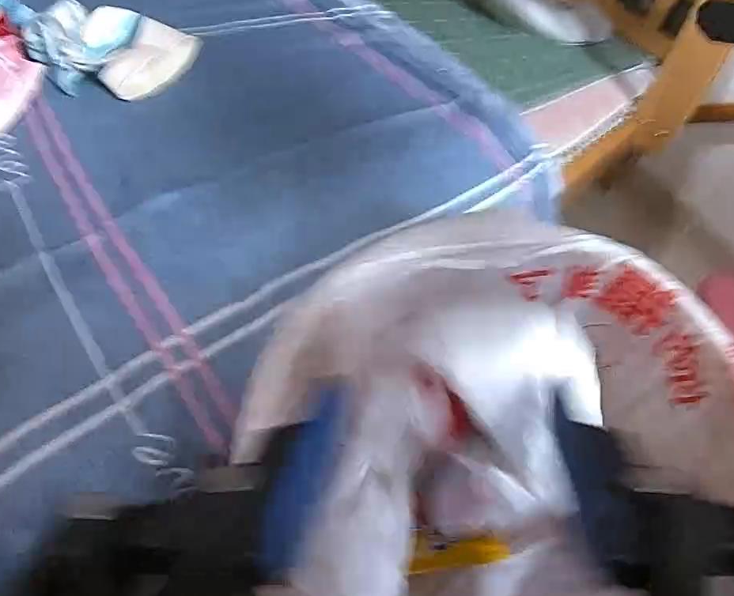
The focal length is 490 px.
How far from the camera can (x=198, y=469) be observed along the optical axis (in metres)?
0.194

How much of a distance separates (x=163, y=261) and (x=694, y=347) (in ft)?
1.016

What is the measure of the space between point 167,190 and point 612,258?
26.9 centimetres

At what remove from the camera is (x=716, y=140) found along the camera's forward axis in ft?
3.359

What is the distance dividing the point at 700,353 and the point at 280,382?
24.0 centimetres

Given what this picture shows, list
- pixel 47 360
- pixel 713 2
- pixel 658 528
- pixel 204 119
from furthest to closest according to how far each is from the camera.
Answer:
1. pixel 204 119
2. pixel 47 360
3. pixel 713 2
4. pixel 658 528

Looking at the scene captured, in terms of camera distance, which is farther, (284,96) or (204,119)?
(284,96)

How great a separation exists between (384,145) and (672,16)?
3.470 feet

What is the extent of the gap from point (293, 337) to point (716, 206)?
1.406 metres

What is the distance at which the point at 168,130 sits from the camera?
30.9 centimetres

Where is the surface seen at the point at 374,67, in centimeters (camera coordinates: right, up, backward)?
(0.2, 23.0, -44.9)

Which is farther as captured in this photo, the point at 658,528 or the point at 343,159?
the point at 343,159

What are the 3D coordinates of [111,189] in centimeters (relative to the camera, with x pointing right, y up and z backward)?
(-15.8, 6.2, -26.2)

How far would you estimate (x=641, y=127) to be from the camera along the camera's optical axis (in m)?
0.706

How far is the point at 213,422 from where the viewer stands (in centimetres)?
21.9

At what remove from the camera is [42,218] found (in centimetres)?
23.4

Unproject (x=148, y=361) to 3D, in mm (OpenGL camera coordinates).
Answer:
(-104, -31, -212)

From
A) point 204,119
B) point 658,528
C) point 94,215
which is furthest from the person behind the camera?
point 204,119

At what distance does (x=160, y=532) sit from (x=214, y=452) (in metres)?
0.156

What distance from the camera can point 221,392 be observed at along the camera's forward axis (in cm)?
22.3

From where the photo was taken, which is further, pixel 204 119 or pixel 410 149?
pixel 410 149

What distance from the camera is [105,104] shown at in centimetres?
30.8

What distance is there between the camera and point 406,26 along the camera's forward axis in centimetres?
55.3
